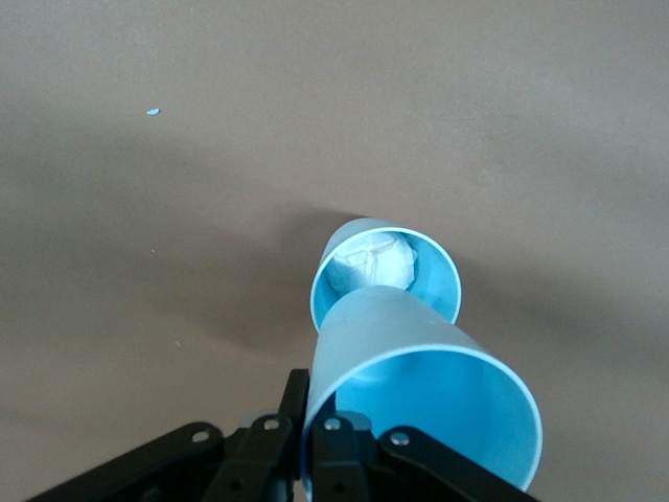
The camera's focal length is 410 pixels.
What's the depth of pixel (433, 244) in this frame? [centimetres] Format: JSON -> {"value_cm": 25.5}
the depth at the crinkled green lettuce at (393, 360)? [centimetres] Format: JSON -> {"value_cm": null}
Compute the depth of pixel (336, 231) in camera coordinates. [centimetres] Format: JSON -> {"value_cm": 27.1}
